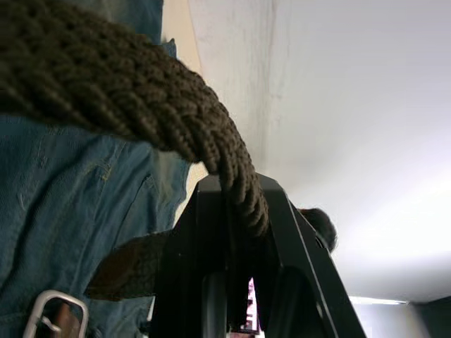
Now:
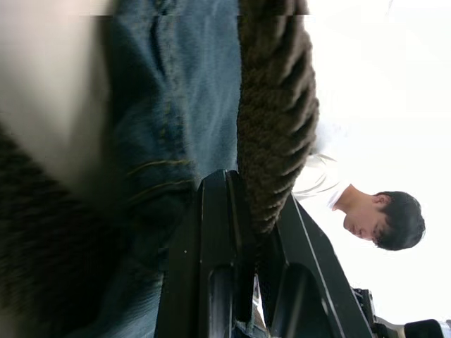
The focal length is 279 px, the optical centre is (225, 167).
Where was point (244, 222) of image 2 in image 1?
on the gripper
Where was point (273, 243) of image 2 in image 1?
on the gripper
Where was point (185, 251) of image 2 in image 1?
on the gripper
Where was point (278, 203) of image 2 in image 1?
on the gripper
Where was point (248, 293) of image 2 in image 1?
on the gripper
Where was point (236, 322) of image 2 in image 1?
on the gripper
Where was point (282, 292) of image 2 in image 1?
on the gripper
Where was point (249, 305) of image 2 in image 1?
on the gripper
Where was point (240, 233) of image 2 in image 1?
on the gripper
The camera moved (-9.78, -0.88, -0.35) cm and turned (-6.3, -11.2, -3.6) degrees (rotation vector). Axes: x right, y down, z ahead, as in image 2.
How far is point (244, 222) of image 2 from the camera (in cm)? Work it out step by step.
In image 1: it moves with the camera, so can't triangulate
Estimated depth ≈ 6.4 cm
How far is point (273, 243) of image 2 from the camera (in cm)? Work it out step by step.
In image 1: it moves with the camera, so can't triangulate
Estimated depth ≈ 6.1 cm
